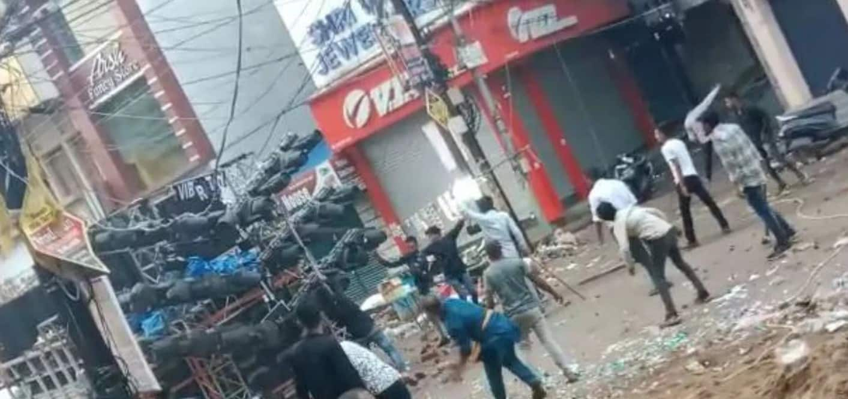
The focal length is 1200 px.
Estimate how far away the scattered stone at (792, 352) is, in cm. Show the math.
Edge pixels: (775, 360), (808, 345)
Actual size ≈ 24.8 cm
Apparent size = sqrt((808 - 775)^2 + (360 - 345)^2) = 36 px
Depth = focal length * actual size / apparent size = 1200 * 24.8 / 36 = 826.7 cm
